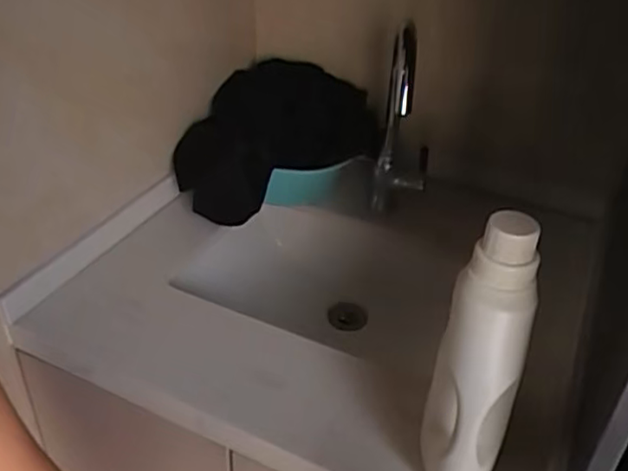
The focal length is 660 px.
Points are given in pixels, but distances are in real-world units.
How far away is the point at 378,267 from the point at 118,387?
0.477m

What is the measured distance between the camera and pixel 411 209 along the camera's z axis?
3.843ft

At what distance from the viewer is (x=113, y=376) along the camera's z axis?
0.841 m

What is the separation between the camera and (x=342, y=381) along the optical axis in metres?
0.834

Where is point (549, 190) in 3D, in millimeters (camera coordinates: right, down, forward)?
(417, -79, 1187)

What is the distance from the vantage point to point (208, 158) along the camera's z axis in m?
1.016

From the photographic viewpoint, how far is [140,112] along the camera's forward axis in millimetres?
1039

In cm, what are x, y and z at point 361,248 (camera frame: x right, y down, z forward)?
(7.9, 2.1, 110.3)

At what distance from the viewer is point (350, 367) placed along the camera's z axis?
840mm

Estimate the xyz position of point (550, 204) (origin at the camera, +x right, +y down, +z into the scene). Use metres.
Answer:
(0.419, -0.055, 1.190)

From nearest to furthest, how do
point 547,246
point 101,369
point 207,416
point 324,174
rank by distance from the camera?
point 207,416
point 101,369
point 324,174
point 547,246

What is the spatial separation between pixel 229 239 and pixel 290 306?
173 millimetres

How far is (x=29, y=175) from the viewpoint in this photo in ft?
2.591

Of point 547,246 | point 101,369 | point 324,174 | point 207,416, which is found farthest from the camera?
point 547,246

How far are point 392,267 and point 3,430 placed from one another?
0.858 metres

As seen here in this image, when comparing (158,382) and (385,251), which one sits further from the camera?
(385,251)

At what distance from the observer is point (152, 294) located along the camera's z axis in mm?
926

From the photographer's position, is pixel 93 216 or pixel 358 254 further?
pixel 358 254

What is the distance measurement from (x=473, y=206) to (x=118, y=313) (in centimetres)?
65.2

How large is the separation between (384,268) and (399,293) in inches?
1.94

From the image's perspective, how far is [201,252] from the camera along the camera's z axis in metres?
0.975

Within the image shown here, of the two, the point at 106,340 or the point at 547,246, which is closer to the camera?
the point at 106,340

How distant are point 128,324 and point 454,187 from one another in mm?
616
